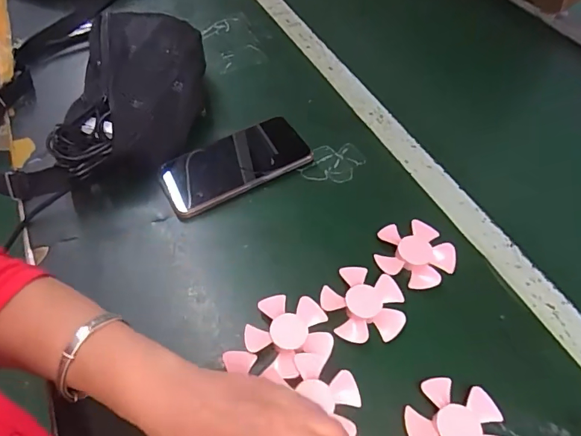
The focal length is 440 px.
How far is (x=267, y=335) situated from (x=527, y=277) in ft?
0.810

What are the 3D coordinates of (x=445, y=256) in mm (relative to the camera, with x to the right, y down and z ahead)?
(145, 36, 426)

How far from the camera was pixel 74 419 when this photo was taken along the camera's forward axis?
31.3 cm

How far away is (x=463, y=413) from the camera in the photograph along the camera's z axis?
0.341 meters

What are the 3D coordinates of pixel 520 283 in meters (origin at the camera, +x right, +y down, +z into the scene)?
(0.210, 0.060, 0.421)

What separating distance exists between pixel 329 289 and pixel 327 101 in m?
0.266

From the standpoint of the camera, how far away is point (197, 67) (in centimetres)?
54.1

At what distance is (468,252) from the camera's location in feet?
1.431

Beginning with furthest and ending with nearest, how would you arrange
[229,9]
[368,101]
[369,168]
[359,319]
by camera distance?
[229,9]
[368,101]
[369,168]
[359,319]

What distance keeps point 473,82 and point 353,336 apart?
0.833 metres

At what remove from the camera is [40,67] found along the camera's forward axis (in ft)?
1.912

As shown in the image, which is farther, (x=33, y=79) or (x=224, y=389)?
(x=33, y=79)

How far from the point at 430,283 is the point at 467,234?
0.076m

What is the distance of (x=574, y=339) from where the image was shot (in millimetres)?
386

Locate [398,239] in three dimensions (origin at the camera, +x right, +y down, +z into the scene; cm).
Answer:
(10.4, 2.1, 43.4)

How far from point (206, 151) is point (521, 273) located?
0.341m

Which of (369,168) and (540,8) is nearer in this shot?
(369,168)

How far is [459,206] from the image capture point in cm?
47.3

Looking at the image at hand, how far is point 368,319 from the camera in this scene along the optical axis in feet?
1.271

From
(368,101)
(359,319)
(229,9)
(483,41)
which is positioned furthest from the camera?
(483,41)

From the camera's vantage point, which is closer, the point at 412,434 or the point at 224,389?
the point at 224,389

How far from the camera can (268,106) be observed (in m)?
0.536

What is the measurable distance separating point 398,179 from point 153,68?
30.0 cm
